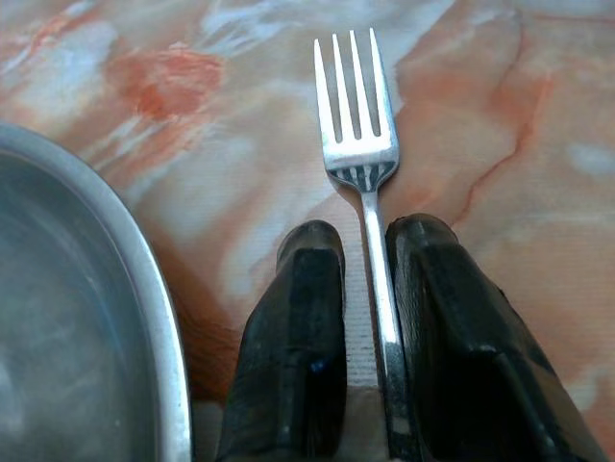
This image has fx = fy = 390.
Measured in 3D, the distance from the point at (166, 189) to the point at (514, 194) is eleven centimetres.
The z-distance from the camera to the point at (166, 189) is thirteen centimetres.
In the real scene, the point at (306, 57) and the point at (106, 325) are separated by twelve centimetres, point to point.
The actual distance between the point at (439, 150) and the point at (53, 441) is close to thirteen centimetres.
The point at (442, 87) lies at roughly thirteen centimetres from the camera.
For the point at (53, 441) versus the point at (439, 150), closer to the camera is the point at (53, 441).
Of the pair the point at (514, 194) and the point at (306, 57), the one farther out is the point at (306, 57).
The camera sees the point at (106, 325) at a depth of ten centimetres.
